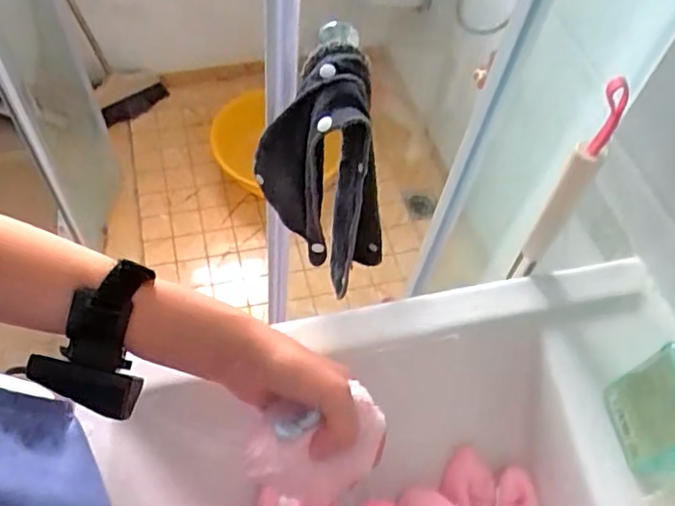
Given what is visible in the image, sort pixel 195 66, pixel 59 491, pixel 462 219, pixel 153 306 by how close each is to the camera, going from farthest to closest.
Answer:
1. pixel 195 66
2. pixel 462 219
3. pixel 153 306
4. pixel 59 491

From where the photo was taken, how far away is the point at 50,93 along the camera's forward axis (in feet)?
4.884

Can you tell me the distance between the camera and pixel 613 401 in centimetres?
46.5

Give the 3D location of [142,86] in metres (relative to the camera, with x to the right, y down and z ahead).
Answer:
(-0.632, -0.540, 1.913)

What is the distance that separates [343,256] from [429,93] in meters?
0.271

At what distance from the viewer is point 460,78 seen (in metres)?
0.757

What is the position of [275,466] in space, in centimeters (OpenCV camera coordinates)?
(-3.8, 13.1, 37.0)

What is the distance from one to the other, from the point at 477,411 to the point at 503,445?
36 millimetres

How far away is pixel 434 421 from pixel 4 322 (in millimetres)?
346

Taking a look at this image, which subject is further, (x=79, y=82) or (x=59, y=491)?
(x=79, y=82)

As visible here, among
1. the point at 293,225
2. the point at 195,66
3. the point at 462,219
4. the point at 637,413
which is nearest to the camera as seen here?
the point at 637,413

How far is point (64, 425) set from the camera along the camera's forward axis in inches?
10.65

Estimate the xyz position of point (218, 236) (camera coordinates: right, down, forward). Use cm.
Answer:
(-33.4, -4.7, 166.4)

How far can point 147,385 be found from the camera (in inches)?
17.02

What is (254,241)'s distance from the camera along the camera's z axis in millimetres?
1656

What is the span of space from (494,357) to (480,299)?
0.167ft

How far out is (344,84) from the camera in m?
0.450

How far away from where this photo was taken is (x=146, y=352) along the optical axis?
385 millimetres

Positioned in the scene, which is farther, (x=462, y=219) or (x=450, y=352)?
(x=462, y=219)

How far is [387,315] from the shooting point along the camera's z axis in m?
0.488

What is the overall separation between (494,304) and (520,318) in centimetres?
2.5

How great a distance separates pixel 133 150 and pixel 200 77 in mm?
353
